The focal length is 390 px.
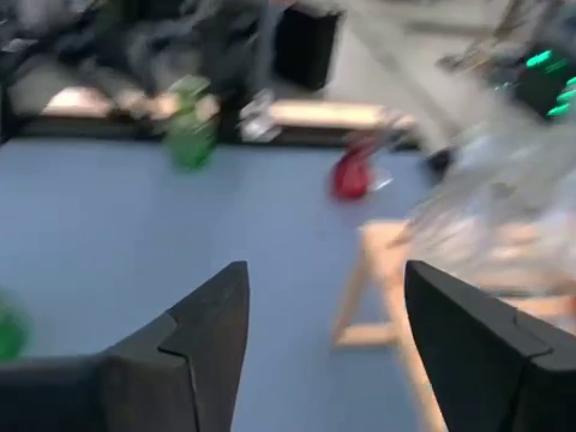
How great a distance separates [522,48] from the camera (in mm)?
3409

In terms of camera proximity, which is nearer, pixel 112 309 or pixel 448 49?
pixel 112 309

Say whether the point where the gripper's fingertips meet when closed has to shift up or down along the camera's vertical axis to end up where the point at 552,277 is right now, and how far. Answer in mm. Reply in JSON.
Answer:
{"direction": "down", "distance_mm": 31}

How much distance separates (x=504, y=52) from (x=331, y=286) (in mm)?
3831

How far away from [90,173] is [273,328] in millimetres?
386

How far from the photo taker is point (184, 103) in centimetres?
58.9

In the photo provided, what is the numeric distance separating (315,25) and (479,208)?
270.8 cm

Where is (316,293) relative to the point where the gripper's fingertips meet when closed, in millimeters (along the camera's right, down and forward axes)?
(24, 77, 370)

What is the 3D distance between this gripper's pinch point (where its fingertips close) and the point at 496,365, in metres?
0.051

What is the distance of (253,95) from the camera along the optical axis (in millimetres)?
676

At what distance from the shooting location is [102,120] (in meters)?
0.700

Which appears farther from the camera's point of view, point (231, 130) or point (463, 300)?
point (231, 130)

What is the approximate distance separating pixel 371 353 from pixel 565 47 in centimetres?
354.1

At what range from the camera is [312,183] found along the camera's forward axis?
65.2 cm

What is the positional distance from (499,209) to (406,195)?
380mm

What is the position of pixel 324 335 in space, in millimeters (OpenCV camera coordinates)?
(41, 133, 437)

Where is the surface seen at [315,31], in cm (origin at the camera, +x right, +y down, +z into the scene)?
(18.5, -127.2, 267.5)

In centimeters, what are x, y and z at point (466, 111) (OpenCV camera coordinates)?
(139.0, -82.1, 303.0)

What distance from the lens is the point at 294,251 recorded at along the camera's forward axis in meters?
0.529

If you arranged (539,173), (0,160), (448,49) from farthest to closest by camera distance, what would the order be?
(448,49) > (0,160) > (539,173)

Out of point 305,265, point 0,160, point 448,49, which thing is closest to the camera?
point 305,265

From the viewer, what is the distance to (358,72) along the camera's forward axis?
11.081 ft

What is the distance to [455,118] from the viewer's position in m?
2.914

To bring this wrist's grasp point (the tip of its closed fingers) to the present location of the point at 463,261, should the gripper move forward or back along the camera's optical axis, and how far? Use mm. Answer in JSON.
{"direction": "forward", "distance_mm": 189}

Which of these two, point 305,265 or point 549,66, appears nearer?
point 305,265

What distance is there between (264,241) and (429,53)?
4.131 m

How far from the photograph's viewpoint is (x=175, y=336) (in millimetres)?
65
